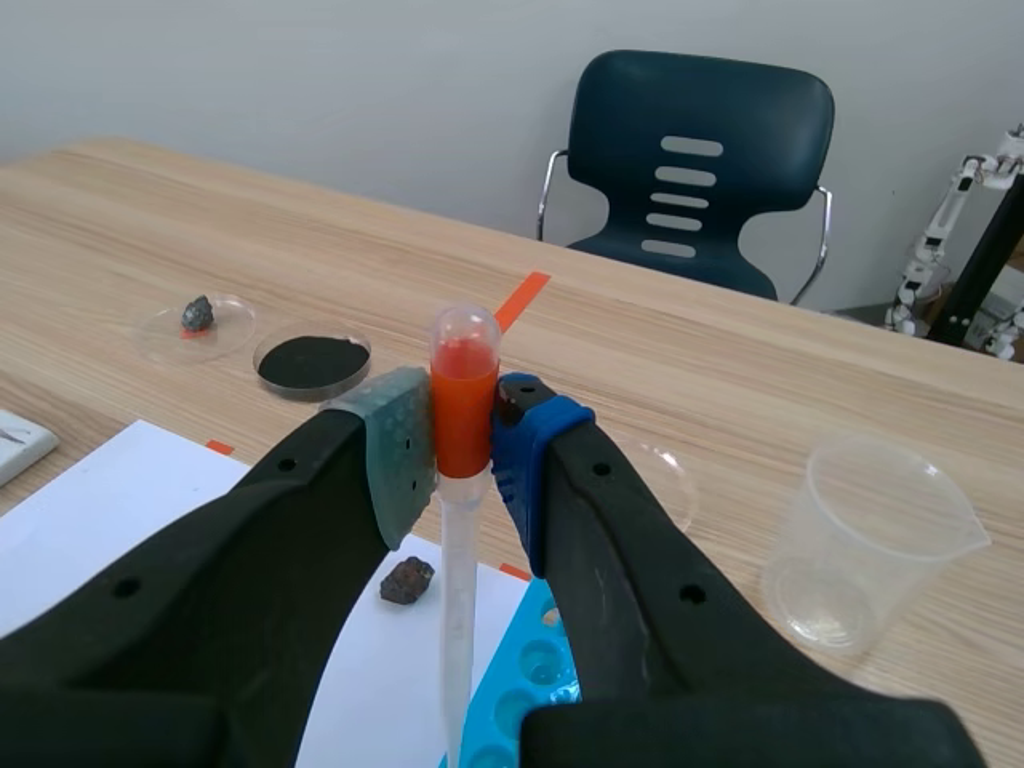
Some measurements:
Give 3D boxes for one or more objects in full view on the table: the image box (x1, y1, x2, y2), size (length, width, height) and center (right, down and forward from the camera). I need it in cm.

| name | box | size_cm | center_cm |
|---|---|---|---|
| clear plastic beaker | [762, 435, 990, 654] | [7.8, 6.8, 9.3] | [17.8, 8.8, 32.8] |

